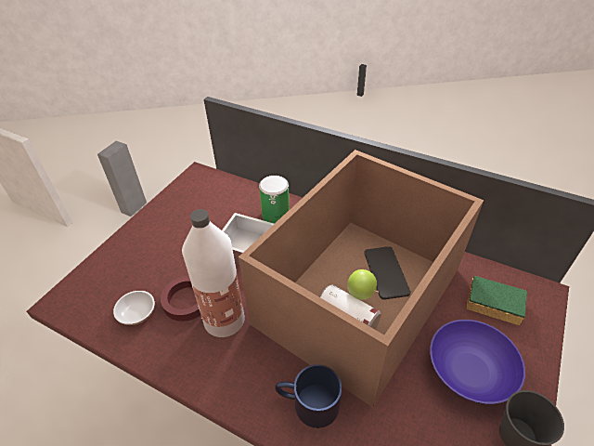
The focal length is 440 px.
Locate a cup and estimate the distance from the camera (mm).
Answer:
(531, 420), 772 mm

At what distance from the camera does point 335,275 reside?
1029 mm

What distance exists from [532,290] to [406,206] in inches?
13.36

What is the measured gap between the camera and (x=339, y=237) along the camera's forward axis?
111.6 centimetres

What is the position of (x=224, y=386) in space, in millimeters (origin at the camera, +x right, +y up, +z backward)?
(-140, -314, -846)

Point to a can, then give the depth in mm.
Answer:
[274,198], 1088 mm

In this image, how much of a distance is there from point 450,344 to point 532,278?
29.1 centimetres

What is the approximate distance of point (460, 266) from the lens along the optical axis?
1.046m

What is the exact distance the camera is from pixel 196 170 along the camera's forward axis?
1.327 meters

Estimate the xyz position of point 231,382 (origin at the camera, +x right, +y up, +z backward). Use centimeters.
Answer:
(-12.7, -30.8, -85.2)

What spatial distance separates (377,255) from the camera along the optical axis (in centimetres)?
106.1

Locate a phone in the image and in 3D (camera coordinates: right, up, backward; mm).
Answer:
(387, 273), at (209, -117, -1020)

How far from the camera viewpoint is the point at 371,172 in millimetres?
1005

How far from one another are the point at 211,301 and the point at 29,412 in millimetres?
1396

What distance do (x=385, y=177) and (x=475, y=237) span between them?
358mm

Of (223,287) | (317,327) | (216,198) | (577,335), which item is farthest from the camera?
(577,335)

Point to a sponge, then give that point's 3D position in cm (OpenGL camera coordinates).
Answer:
[497, 300], at (42.3, -16.4, -93.2)

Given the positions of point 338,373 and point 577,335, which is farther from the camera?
point 577,335

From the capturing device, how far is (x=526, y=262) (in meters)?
1.144

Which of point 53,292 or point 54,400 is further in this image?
point 54,400

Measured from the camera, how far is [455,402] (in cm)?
81.6
